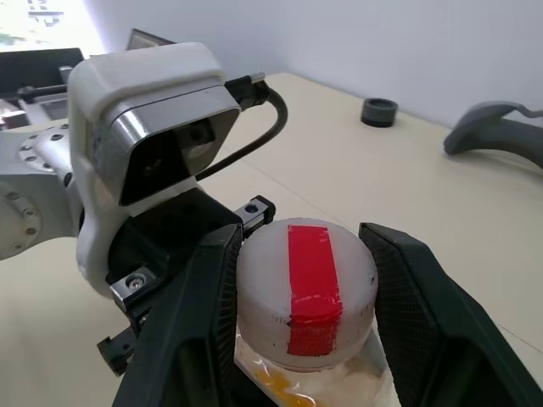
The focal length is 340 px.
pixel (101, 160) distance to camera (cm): 9.7
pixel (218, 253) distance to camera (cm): 7.7
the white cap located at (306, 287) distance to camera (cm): 7.9
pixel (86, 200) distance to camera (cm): 12.0
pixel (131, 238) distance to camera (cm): 13.2
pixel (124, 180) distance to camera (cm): 9.9
